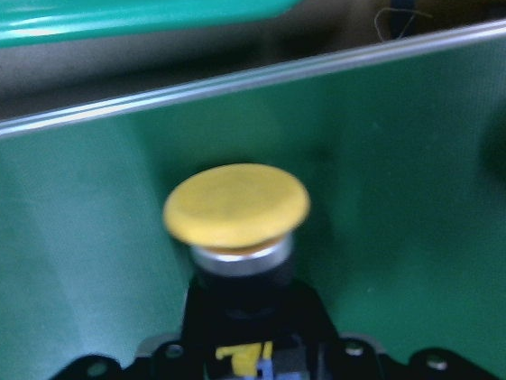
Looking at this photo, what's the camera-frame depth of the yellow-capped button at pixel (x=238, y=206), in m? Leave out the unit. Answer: 0.116
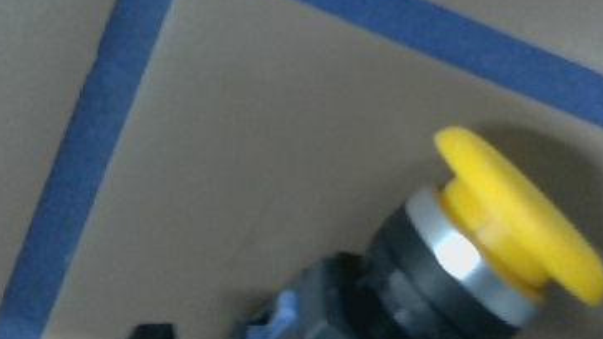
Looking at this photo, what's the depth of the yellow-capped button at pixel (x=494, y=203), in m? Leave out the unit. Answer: 0.126
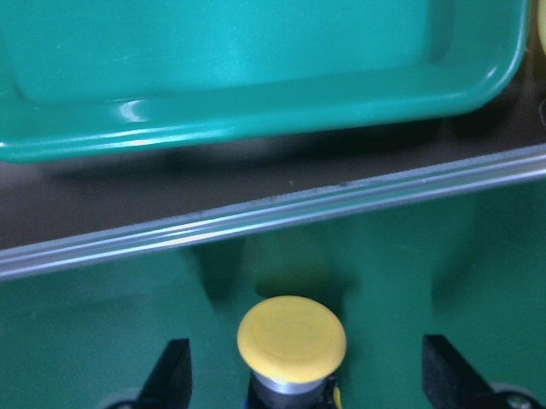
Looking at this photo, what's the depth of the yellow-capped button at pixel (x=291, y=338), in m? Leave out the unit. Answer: 0.147
